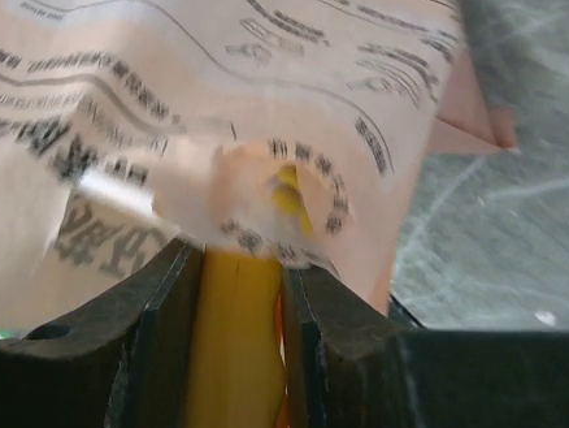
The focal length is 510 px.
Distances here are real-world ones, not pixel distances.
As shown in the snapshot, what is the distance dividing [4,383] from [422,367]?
0.106 feet

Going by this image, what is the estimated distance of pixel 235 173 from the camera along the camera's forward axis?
12.8 cm

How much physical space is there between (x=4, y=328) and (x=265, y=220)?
0.069 m

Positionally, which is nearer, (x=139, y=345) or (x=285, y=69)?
(x=139, y=345)

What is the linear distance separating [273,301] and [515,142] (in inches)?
7.71

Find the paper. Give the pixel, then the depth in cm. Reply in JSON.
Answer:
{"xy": [224, 59], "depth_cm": 14.8}

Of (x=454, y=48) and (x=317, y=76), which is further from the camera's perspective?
(x=454, y=48)

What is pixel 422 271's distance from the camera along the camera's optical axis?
0.338 metres

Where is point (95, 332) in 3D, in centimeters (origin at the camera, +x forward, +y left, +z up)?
(7.3, 2.7, -1.7)

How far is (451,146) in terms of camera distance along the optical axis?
269 millimetres

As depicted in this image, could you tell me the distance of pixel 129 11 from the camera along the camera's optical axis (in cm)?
14.8

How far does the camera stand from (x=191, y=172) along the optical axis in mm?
122

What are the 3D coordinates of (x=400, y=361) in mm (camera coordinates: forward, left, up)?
(34, -7, -9)

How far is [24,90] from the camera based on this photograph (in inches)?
5.99

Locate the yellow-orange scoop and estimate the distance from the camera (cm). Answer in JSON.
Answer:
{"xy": [237, 358], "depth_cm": 11.5}

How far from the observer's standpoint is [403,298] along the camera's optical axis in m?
0.357

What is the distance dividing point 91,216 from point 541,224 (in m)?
0.229

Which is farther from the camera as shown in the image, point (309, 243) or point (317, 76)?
point (317, 76)

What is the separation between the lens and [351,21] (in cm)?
16.8
